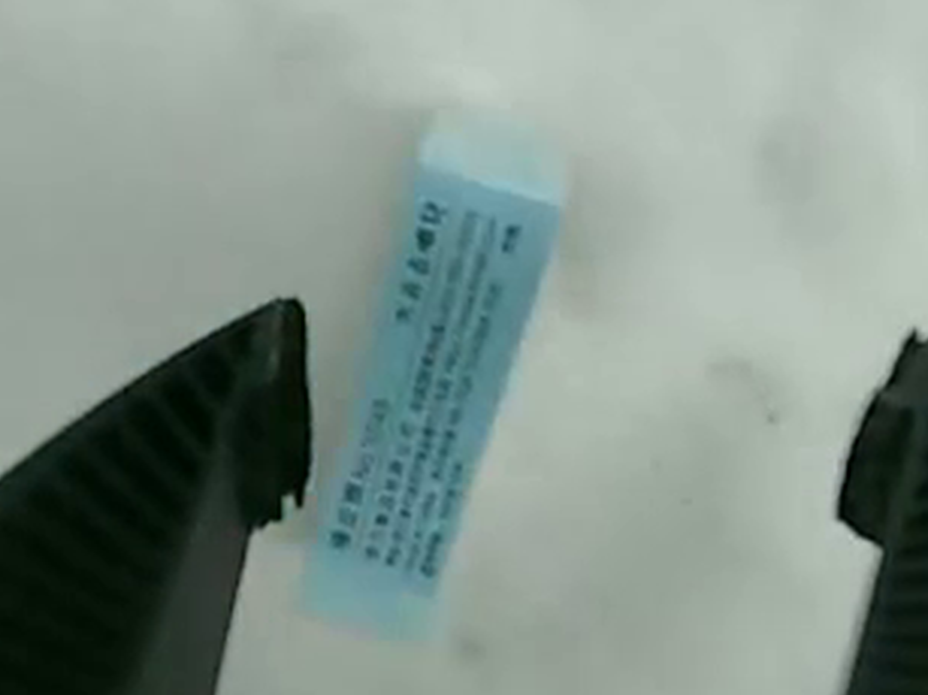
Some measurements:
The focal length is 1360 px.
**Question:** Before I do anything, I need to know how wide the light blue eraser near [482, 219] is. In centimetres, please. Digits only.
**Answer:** 1.5

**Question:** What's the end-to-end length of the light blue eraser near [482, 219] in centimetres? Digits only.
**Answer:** 6.3

